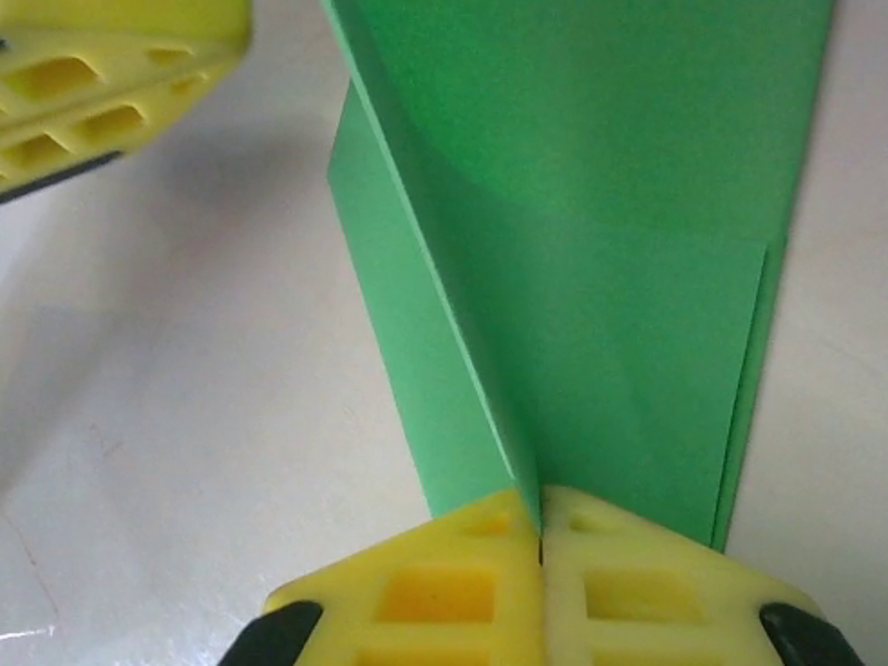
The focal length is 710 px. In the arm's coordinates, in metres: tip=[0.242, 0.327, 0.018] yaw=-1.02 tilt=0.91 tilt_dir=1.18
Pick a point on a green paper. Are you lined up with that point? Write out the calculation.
Green paper: at (585, 22)
Spot straight below the gripper: (574, 520)
Offset right in the image ≈ 0.006 m
Offset up in the image ≈ 0.073 m
Image right, in the arm's axes = (cos(yaw), sin(yaw)) = (cos(-1.02), sin(-1.02)) = (0.523, -0.852)
Image up, in the arm's axes = (-sin(yaw), cos(yaw)) = (0.852, 0.523)
Move = offset right * image right + offset up * image up = 0.006 * (0.523, -0.852) + 0.073 * (0.852, 0.523) = (0.065, 0.033) m
New position = tip + move = (0.242, 0.327) + (0.065, 0.033) = (0.307, 0.360) m
Distance to move = sqrt(0.065^2 + 0.033^2) = 0.073 m
Lined up (within 0.02 m)? 0.073 >= 0.02, so no
